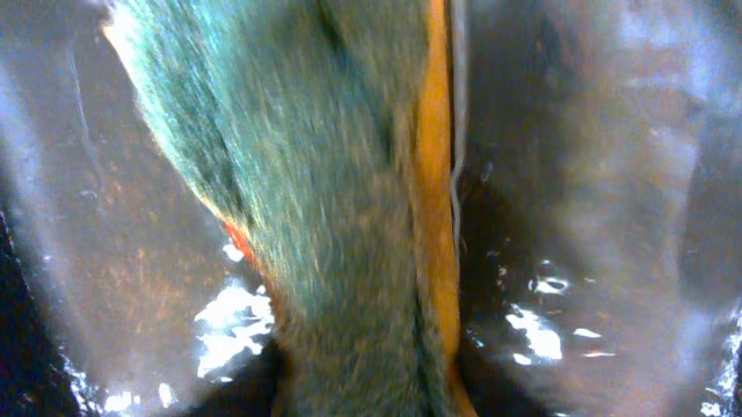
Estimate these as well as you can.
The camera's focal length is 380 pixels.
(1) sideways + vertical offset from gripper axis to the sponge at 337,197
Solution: 0.005 m to the left, 0.046 m up
